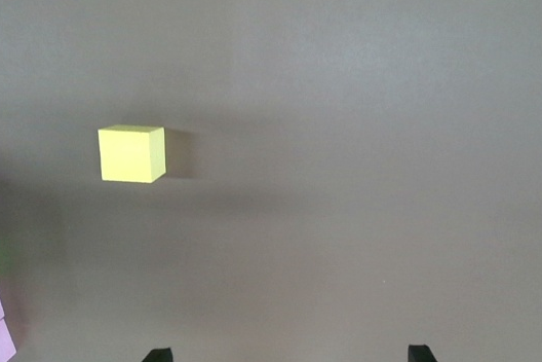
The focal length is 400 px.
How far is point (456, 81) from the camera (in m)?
0.535
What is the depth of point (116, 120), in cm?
52.7
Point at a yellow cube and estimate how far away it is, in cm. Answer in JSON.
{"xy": [131, 149], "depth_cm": 48.0}
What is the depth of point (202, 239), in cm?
58.2
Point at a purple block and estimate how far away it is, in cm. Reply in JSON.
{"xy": [3, 348], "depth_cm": 59.5}
